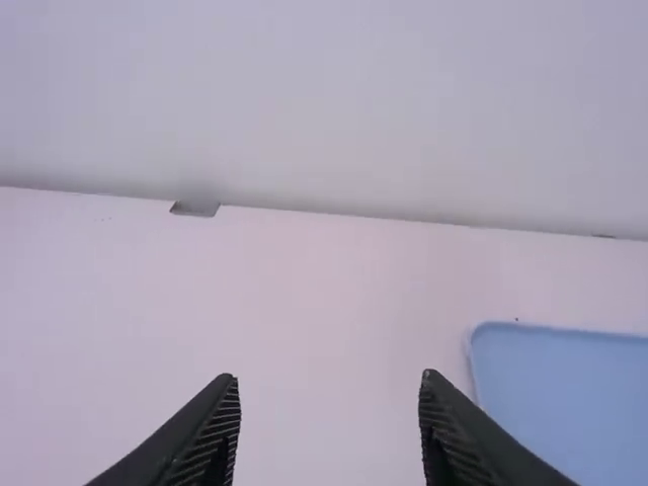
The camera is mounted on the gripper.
- Let me know the depth of point column 41, row 425. [centimeters] Just the number.
= 32.3
- Compare point column 24, row 96 with point column 280, row 422: which one is closer to the camera?
= point column 280, row 422
- How far is point column 280, row 422 away from point column 41, row 425? [centimeters] Just the number.
= 19.6
- Which is farther from the spot the photo was taken from, point column 197, row 133 or point column 138, row 297?
= point column 197, row 133
- Identify whichever of point column 451, row 73 and point column 148, row 142 lies farther from the camera.
= point column 148, row 142
- Based on this photo, what's the distance between point column 138, row 297 and point column 24, row 96? [centimeters] Just the number.
= 33.0
